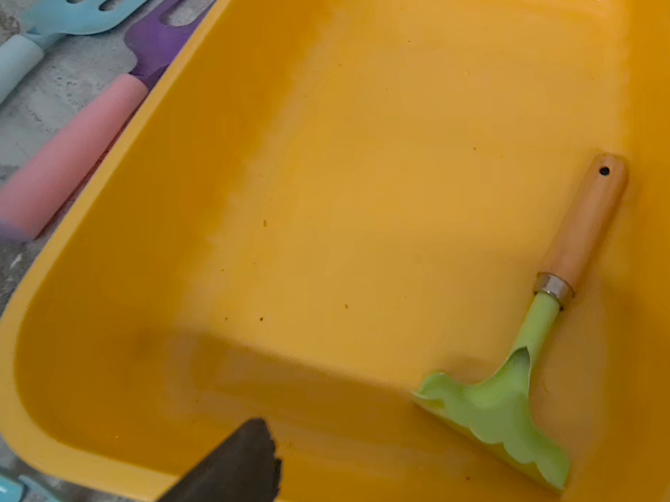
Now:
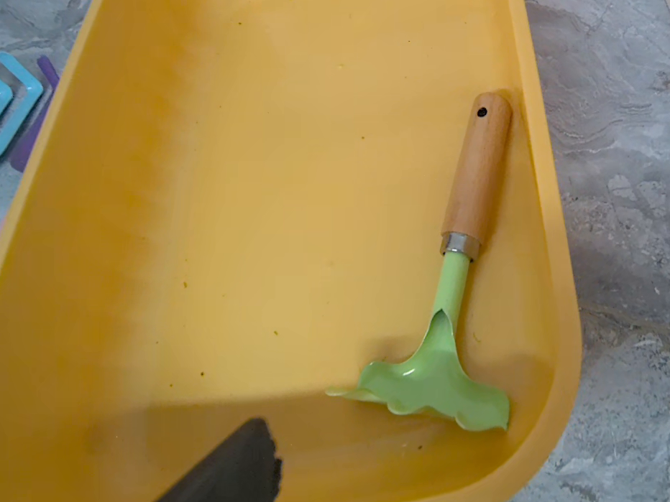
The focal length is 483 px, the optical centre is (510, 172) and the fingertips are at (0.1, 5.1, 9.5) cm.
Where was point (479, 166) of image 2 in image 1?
[592, 221]
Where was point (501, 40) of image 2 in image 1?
[627, 109]
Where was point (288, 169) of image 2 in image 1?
[393, 151]
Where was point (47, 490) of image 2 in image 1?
[96, 382]
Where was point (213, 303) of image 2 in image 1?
[288, 253]
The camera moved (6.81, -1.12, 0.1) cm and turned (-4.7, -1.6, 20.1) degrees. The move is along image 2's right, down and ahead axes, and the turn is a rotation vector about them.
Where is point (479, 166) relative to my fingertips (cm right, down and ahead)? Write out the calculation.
Match in image 1: (592, 221)
Lens distortion: small
Without the rotation = (592, 221) rotated by (4.7, 1.6, -20.1) degrees = (610, 149)
Shift in x = 610 - 479 = 131 px
Pixels from centre = 610 - 510 = 100 px
Depth = (focal length * move right - pixels from centre * move ahead) / shift = (483 * 6.81 - 100 * 0.1) / 131 = (3289.23 - 10) / 131 = 3279.23 / 131 = 25.0 cm
Right of the camera = (x - centre x) * depth / focal length = (479 - 510) * 25.0 / 483 = -1.6 cm
Down from the camera = (y - centre y) * depth / focal length = (166 - 172) * 25.0 / 483 = -0.3 cm
Offset = (right, down, depth) - fingertips = (-1.6, -0.3, 25.0) - (0.1, 5.1, 9.5) = (-1.7, -5.4, 15.5) cm
Between the fingers? no
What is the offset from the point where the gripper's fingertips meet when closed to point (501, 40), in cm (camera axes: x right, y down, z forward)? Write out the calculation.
Match in image 1: (627, 109)
Lens distortion: small
Without the rotation = (627, 109) rotated by (4.7, 1.6, -20.1) degrees = (607, 29)
Shift in x = 607 - 501 = 106 px
Pixels from centre = 607 - 510 = 97 px
Depth = (focal length * move right - pixels from centre * move ahead) / shift = (483 * 6.81 - 97 * 0.1) / 106 = (3289.23 - 9.7) / 106 = 3279.53 / 106 = 30.9 cm
Right of the camera ~ -0.6 cm
Down from the camera ~ -7.9 cm
Offset = (right, down, depth) - fingertips = (-0.6, -7.9, 30.9) - (0.1, 5.1, 9.5) = (-0.7, -13.0, 21.4) cm
Between the fingers? no
